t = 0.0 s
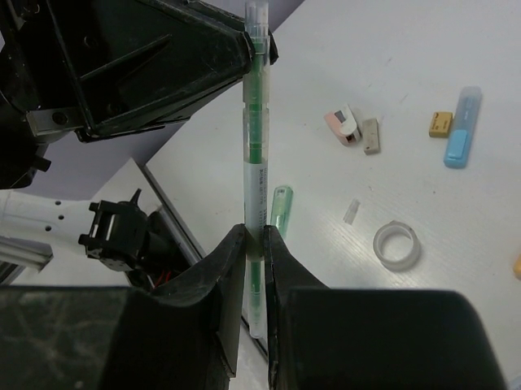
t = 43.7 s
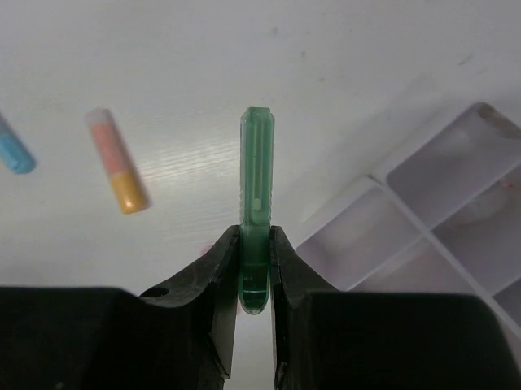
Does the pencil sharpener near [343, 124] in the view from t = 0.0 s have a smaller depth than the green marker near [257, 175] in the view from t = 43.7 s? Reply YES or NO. NO
